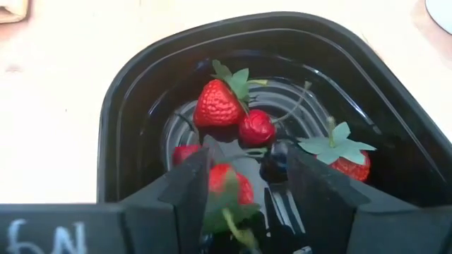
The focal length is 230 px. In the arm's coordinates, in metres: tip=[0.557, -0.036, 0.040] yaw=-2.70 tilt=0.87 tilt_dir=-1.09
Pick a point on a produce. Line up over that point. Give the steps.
Produce: pixel (215, 105)
Going straight down, the gripper lands at: (245, 182)
Gap right in the image ≈ -0.018 m
Gap up in the image ≈ 0.044 m
Image right, in the arm's axes = (cos(yaw), sin(yaw)) = (cos(-2.70), sin(-2.70)) = (-0.904, -0.427)
Image up, in the arm's axes = (-sin(yaw), cos(yaw)) = (0.427, -0.904)
Move = gap right × image right + gap up × image up = -0.018 × (-0.904, -0.427) + 0.044 × (0.427, -0.904) = (0.035, -0.032) m
New position = tip + move = (0.557, -0.036) + (0.035, -0.032) = (0.592, -0.068) m
Length of the move = √(0.035² + (-0.032)²) = 0.047 m
Lined up already (within 0.02 m)? 0.047 ≥ 0.02, so no
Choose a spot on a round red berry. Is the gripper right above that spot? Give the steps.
Round red berry: pixel (256, 129)
Going straight down, the gripper lands at: (245, 182)
Gap right in the image ≈ 0.007 m
Gap up in the image ≈ 0.031 m
Image right, in the arm's axes = (cos(yaw), sin(yaw)) = (cos(-2.70), sin(-2.70)) = (-0.904, -0.427)
Image up, in the arm's axes = (-sin(yaw), cos(yaw)) = (0.427, -0.904)
Move = gap right × image right + gap up × image up = 0.007 × (-0.904, -0.427) + 0.031 × (0.427, -0.904) = (0.007, -0.031) m
New position = tip + move = (0.557, -0.036) + (0.007, -0.031) = (0.564, -0.067) m
Length of the move = √(0.007² + (-0.031)²) = 0.032 m
Lined up (within 0.02 m)? 0.032 ≥ 0.02, so no
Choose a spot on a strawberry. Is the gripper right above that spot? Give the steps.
Strawberry: pixel (228, 187)
Going straight down, the gripper lands at: (245, 182)
Gap right in the image ≈ -0.010 m
Gap up in the image ≈ -0.005 m
Image right, in the arm's axes = (cos(yaw), sin(yaw)) = (cos(-2.70), sin(-2.70)) = (-0.904, -0.427)
Image up, in the arm's axes = (-sin(yaw), cos(yaw)) = (0.427, -0.904)
Move = gap right × image right + gap up × image up = -0.010 × (-0.904, -0.427) + (-0.005) × (0.427, -0.904) = (0.007, 0.009) m
New position = tip + move = (0.557, -0.036) + (0.007, 0.009) = (0.564, -0.027) m
Length of the move = √(0.007² + 0.009²) = 0.011 m
Lined up (within 0.02 m)? 0.011 < 0.02, so yes
